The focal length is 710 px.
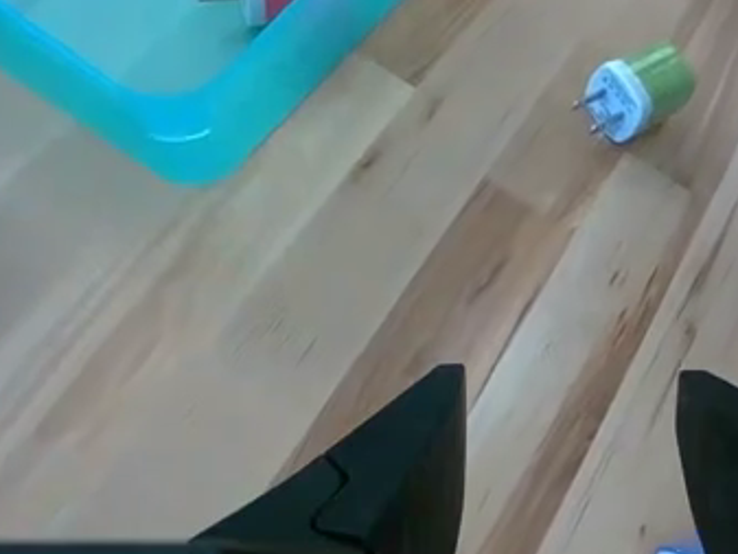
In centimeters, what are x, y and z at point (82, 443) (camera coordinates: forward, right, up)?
(24.1, -8.7, -5.2)

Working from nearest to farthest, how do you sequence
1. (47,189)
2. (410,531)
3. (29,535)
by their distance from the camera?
(410,531)
(29,535)
(47,189)

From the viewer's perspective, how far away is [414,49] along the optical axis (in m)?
0.306

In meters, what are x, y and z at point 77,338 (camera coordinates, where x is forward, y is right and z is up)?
(0.253, -0.093, -0.020)

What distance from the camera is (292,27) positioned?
0.765ft

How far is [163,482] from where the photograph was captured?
0.237 meters

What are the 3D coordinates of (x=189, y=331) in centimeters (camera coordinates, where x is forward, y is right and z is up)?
(25.6, -5.9, -1.9)

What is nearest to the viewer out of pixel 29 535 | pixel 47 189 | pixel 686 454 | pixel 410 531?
pixel 410 531

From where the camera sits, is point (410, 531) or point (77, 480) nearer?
point (410, 531)

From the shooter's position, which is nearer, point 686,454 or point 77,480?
point 686,454

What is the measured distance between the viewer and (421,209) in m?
0.278

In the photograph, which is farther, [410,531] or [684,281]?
[684,281]

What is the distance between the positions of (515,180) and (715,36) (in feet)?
0.458

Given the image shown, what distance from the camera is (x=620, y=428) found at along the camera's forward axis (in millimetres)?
250

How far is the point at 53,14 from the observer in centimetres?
29.6

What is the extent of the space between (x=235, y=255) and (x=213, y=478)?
0.254 feet

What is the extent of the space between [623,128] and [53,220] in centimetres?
21.8

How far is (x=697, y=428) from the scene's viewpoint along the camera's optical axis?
0.089 m

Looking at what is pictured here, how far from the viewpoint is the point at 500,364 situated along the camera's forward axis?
25.7cm

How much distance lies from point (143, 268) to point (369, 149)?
0.093 meters

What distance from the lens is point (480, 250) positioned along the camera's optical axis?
27.3 cm

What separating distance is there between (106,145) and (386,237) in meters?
0.106

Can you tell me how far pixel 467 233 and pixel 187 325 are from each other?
10.6 cm
